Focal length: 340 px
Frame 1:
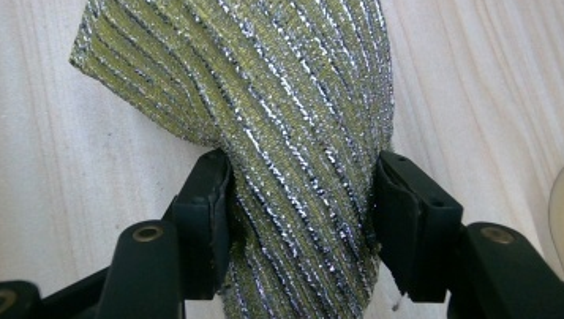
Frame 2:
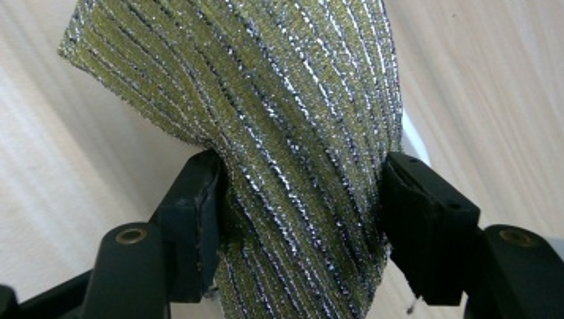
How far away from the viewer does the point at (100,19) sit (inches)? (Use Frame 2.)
3.2 in
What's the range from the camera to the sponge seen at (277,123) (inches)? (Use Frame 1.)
3.0 in
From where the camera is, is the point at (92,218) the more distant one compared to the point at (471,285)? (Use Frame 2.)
yes
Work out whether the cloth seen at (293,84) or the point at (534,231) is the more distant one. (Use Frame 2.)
the point at (534,231)
